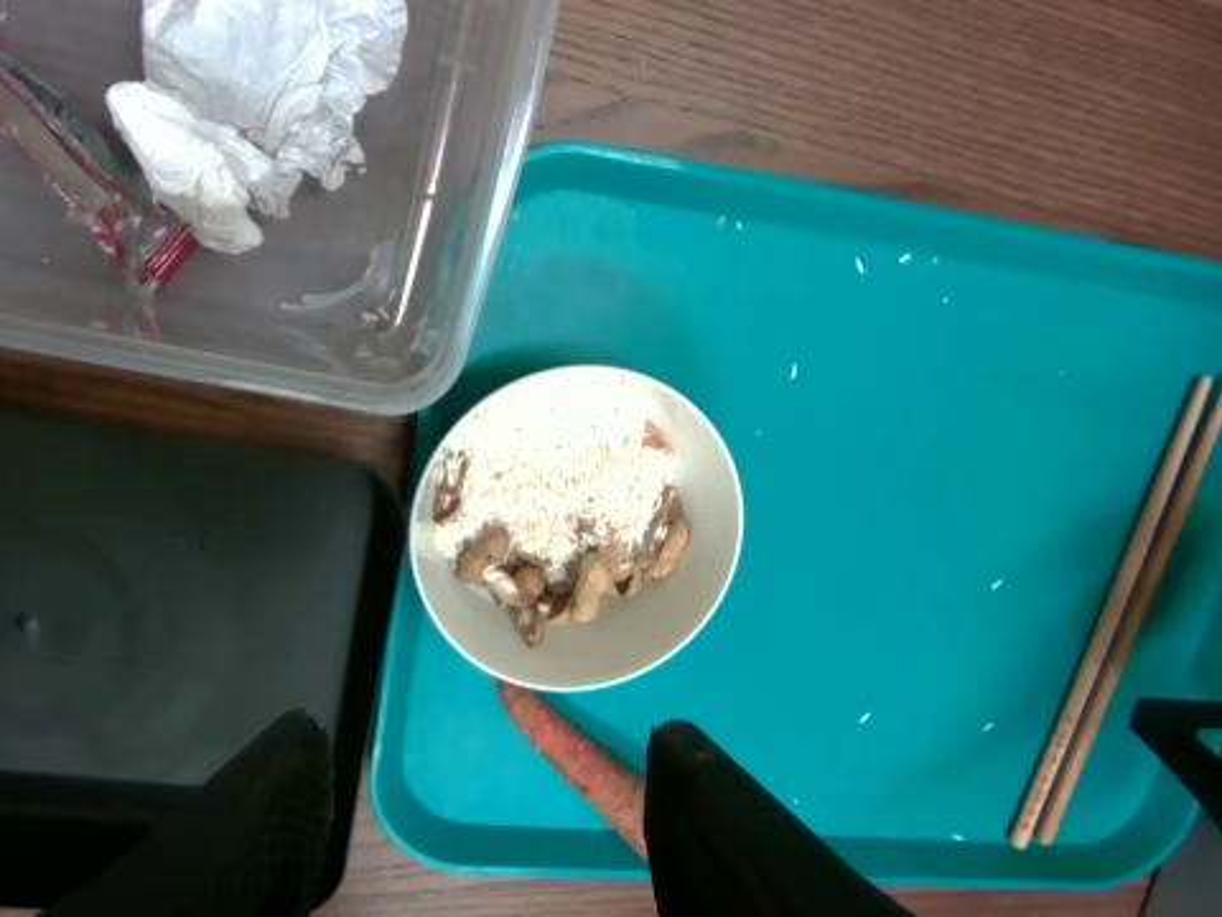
Prompt: Pushing the white tissue leftward: does that bring it nearer the image centre?
Response: no

Prompt: Which vertical line of a 3x3 composition grid lies closer to the white tissue: right or left?
Response: left

